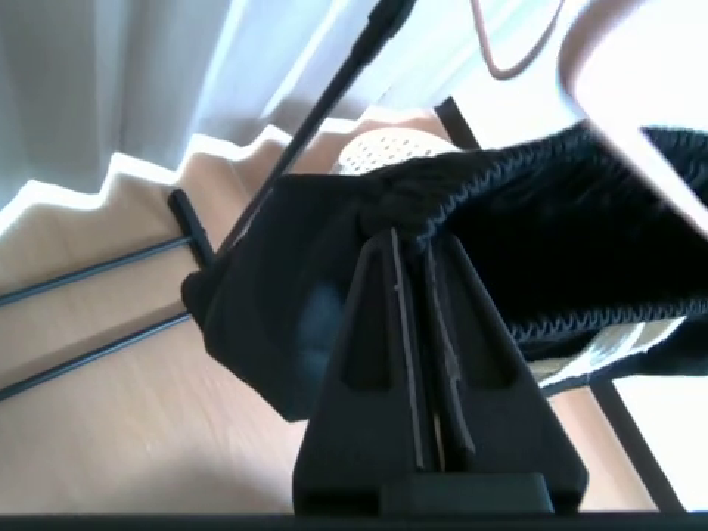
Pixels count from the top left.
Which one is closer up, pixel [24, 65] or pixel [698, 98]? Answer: pixel [24, 65]
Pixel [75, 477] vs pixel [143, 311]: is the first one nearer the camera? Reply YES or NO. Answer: YES
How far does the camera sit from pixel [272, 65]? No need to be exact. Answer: about 937 mm
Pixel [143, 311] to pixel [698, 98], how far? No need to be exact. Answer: about 1399 mm
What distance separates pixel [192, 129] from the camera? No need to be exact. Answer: about 1012 mm
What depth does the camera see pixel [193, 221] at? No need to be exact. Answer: about 1138 mm
